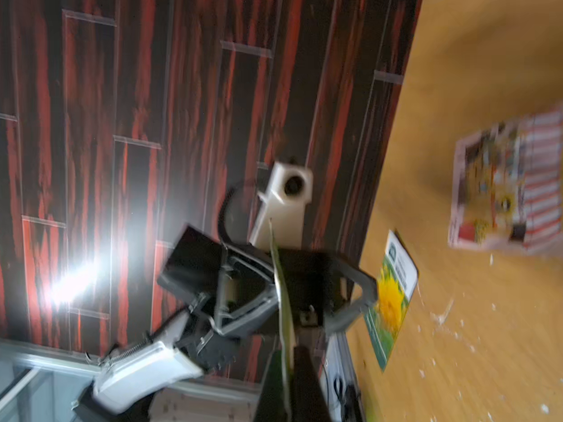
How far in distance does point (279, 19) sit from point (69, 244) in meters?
0.731

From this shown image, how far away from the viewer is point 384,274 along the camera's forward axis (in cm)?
52.2

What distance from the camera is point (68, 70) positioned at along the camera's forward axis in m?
0.656

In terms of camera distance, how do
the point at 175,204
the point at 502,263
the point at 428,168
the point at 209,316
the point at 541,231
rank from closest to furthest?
the point at 541,231 → the point at 502,263 → the point at 209,316 → the point at 428,168 → the point at 175,204

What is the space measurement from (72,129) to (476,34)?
801mm

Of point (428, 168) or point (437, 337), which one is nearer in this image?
point (437, 337)

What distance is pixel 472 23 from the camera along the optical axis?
363 mm

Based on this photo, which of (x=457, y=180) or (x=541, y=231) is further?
(x=457, y=180)

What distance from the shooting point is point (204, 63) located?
0.640 meters

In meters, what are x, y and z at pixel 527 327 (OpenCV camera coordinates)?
(0.186, 0.081, 0.234)

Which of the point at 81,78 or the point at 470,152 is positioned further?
the point at 81,78

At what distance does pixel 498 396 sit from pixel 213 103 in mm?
640

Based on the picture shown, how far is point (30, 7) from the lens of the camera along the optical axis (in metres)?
0.621

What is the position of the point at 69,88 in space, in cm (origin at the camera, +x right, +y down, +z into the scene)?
(-48.1, -26.0, 66.8)

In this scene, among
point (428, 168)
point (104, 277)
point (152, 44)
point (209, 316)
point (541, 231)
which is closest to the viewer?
point (541, 231)

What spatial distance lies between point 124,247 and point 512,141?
2.657 feet

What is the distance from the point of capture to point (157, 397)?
473mm

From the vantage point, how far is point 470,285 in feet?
0.996

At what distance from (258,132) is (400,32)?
35.4 cm

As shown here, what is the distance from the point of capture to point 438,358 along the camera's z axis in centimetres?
33.9

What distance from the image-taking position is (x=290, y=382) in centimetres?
7.8

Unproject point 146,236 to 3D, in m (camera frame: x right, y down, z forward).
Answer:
(-0.343, 0.058, 0.770)

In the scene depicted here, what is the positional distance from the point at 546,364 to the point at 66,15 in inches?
35.63
